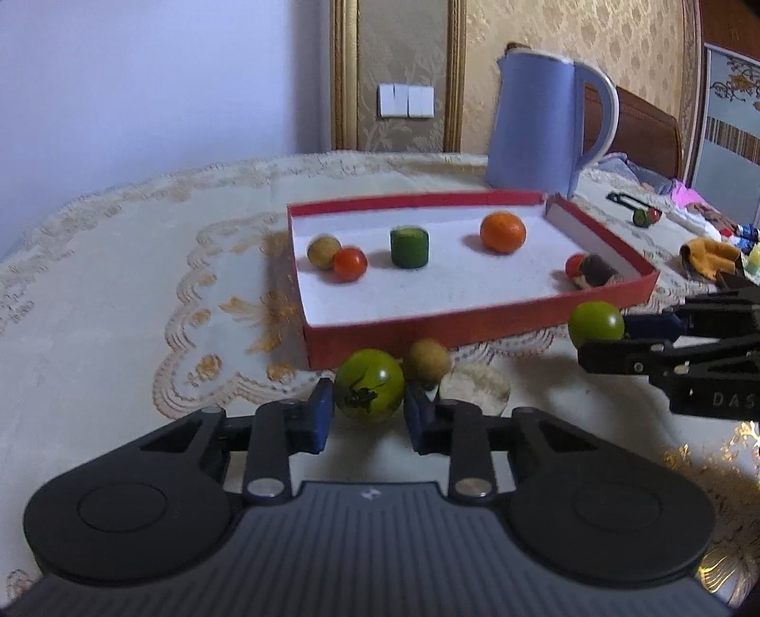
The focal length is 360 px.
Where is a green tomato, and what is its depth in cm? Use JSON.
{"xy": [370, 380], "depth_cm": 14.0}
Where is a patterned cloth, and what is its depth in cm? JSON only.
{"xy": [101, 345], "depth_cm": 20.5}
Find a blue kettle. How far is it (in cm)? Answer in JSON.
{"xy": [536, 140], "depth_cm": 42.7}
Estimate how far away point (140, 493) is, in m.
0.051
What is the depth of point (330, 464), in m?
0.150
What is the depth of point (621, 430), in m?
0.156
